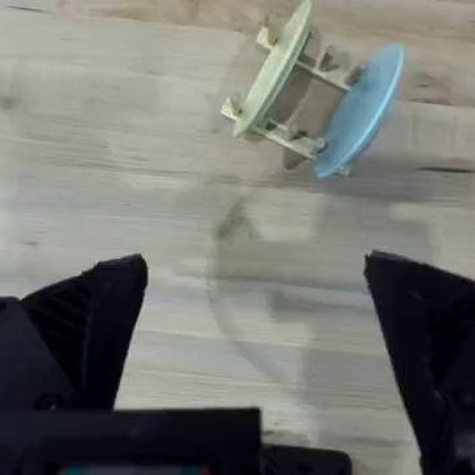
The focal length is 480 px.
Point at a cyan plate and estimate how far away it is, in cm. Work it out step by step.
Location: (366, 104)
Edge pixels: (329, 176), (395, 43)
Size in pixels = √((395 − 329)² + (176 − 43)²) = 148 px
Actual size ≈ 11.0 cm
Distance from the camera = focal length × actual size ÷ size in pixels = 480 × 11.0 ÷ 148 = 35.7 cm
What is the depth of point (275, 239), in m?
0.45
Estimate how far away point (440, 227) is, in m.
0.45
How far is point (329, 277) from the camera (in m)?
0.45
